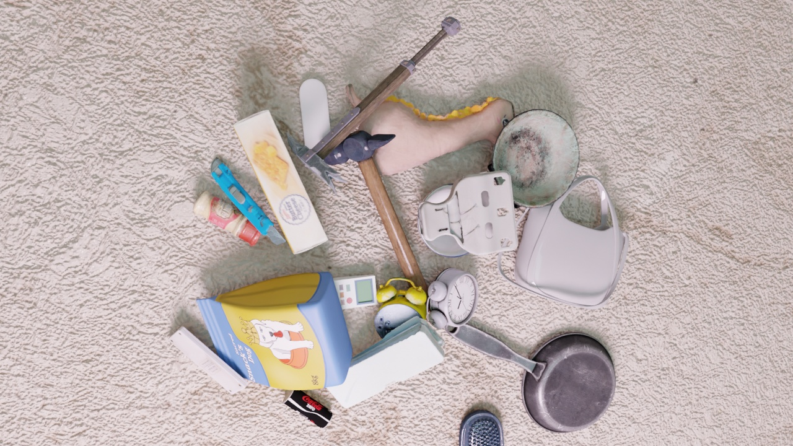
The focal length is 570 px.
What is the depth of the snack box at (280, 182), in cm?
85.5
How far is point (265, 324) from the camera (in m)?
0.81
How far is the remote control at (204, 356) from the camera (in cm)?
88.7
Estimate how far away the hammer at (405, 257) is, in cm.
90.2
